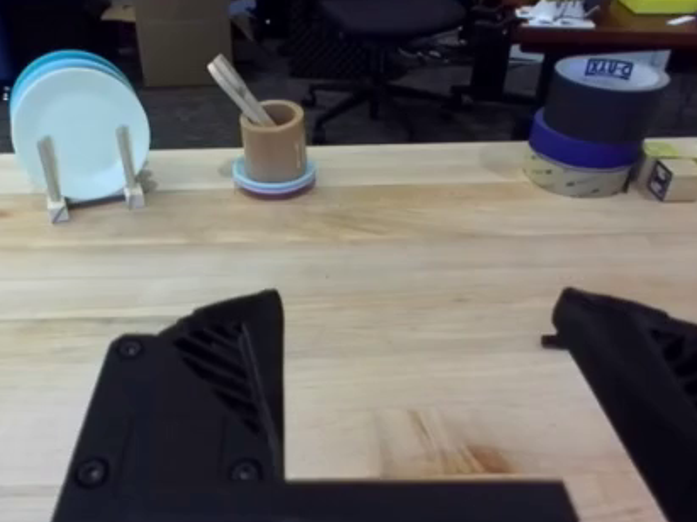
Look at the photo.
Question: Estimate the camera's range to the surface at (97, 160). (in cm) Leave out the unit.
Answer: 53.3

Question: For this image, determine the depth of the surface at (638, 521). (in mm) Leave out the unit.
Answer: 330

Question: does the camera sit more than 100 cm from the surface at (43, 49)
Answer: yes

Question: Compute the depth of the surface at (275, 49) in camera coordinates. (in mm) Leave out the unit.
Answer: 3547

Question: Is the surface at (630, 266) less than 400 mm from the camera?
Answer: no

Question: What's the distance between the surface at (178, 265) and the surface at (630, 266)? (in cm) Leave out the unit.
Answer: 35.4

